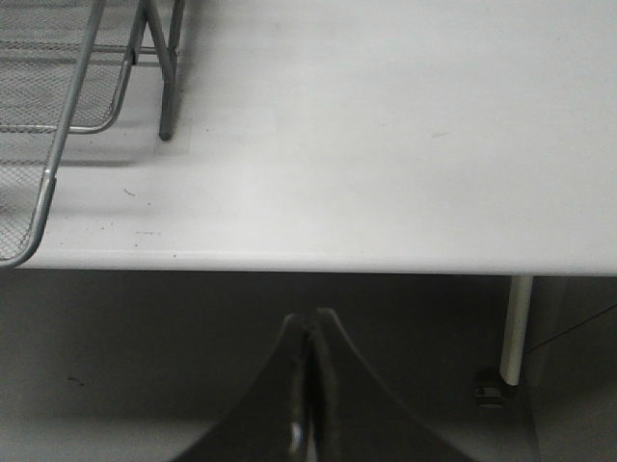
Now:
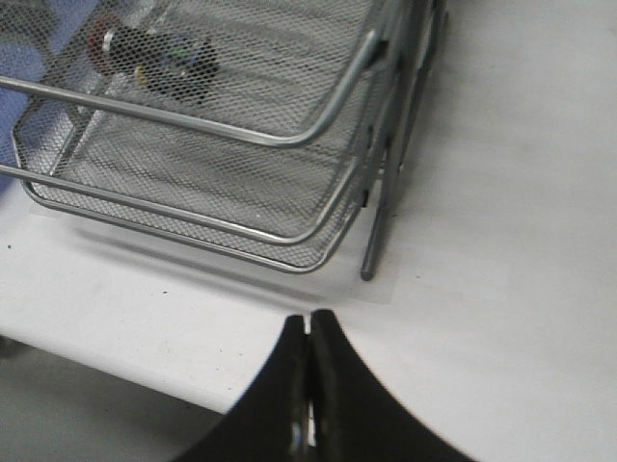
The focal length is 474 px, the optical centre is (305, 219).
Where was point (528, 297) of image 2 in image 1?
[289, 126]
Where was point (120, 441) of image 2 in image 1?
[16, 442]
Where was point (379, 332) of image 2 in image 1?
[182, 174]
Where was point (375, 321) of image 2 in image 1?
[178, 168]
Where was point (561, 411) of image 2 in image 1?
[319, 191]
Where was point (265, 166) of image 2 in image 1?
[61, 73]
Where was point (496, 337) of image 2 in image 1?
[269, 156]
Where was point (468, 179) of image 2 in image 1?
[236, 54]
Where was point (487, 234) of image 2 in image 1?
[255, 90]
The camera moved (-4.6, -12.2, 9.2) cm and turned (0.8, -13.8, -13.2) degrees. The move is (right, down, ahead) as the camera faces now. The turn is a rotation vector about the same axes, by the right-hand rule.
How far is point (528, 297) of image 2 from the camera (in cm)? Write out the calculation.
Match in image 1: (289, 126)
Lens distortion: small
With the camera's turn undone = (289, 126) rotated by (-0.8, 13.8, 13.2) degrees = (425, 143)
Shift in y = 143 - 297 = -154 px
Pixels from centre = 143 - 219 = -76 px
Depth = (focal length * move down - pixels from centre * move ahead) / shift = (474 * (-12.2) - (-76) * 9.2) / (-154) = (-5782.8 - (-699.2)) / (-154) = -5083.6 / (-154) = 33.0 cm
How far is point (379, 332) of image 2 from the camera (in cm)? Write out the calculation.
Match in image 1: (182, 174)
Lens distortion: small
With the camera's turn undone = (182, 174) rotated by (-0.8, 13.8, 13.2) degrees = (310, 169)
Shift in y = 169 - 332 = -163 px
Pixels from centre = 169 - 219 = -50 px
Depth = (focal length * move down - pixels from centre * move ahead) / shift = (474 * (-12.2) - (-50) * 9.2) / (-163) = (-5782.8 - (-460)) / (-163) = -5322.8 / (-163) = 32.7 cm
